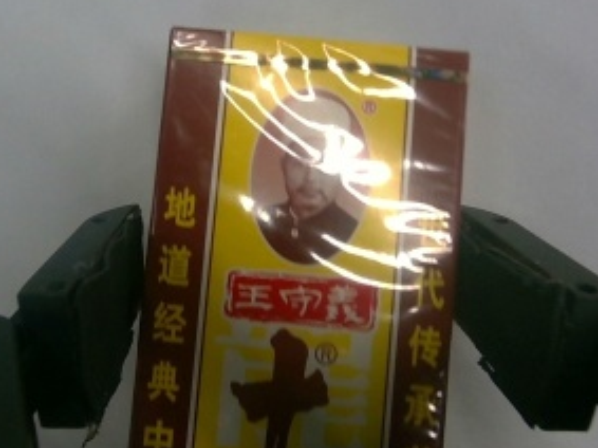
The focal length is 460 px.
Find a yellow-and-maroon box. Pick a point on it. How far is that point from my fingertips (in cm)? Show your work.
Where the fingertips would meet: at (289, 235), depth ≈ 11.2 cm
Yellow-and-maroon box: at (294, 328), depth ≈ 7.9 cm
Ahead = object depth - fingertip depth = 7.9 - 11.2 = -3.3 cm
Right of the fingertips ≈ -0.2 cm
Down from the fingertips ≈ 1.4 cm
Distance = sqrt(ahead^2 + right^2 + down^2) = sqrt((-3.3)^2 + (-0.2)^2 + 1.4^2) = 3.6 cm
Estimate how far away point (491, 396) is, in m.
0.113
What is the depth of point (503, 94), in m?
0.113
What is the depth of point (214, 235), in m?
0.080
